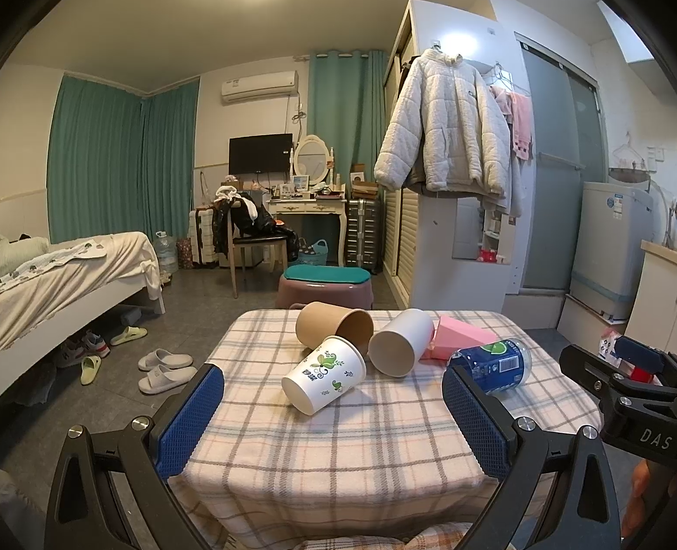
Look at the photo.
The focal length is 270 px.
1. what depth is the point at (305, 173) at
In feet, please. Tell me briefly.
The point at (305, 173) lies at roughly 8.6ft from the camera.
2. Distance of the point at (159, 168) from the lens? In feet, please. Tell me briefly.
The point at (159, 168) is at a depth of 9.1ft.
3. Please tell me the depth of the point at (429, 252) as seen from the camera. In feet, please. Tell me briefly.
The point at (429, 252) is at a depth of 4.3ft.
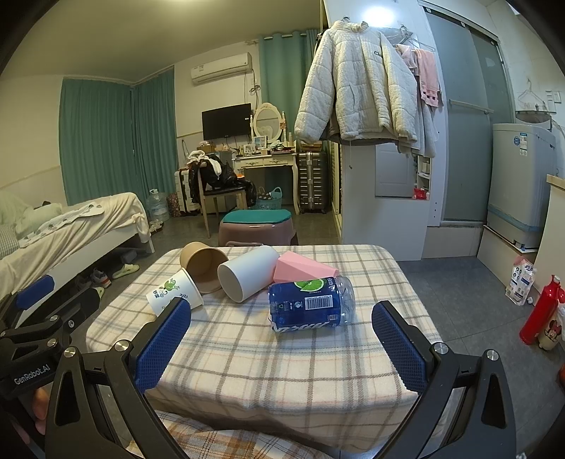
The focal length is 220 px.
4. what depth is the point at (283, 314) at
In feet, please. Tell me briefly.
The point at (283, 314) lies at roughly 0.9ft from the camera.
5. Distance of the point at (100, 222) from the lens? In feet, please. Tell me briefly.
The point at (100, 222) is at a depth of 3.8ft.
6. Please tell me the depth of the point at (165, 199) as seen from the camera. In feet, please. Tell me briefly.
The point at (165, 199) is at a depth of 9.0ft.
